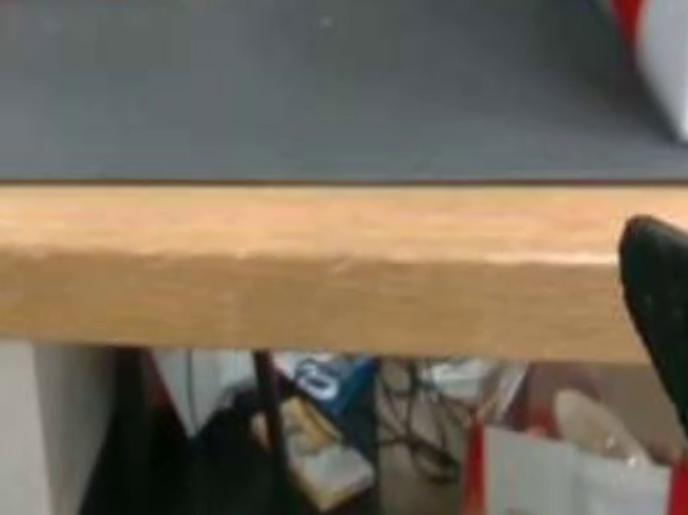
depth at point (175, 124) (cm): 28.2
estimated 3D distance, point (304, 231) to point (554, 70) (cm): 13.7
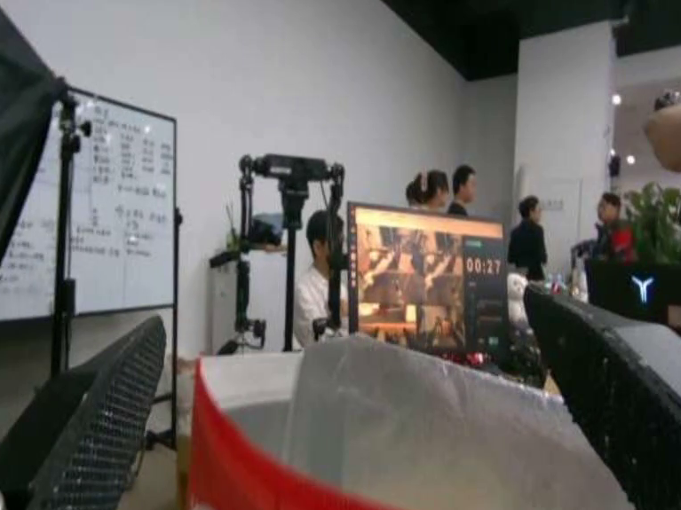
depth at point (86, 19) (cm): 215.1
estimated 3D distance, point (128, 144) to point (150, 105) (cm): 23.4
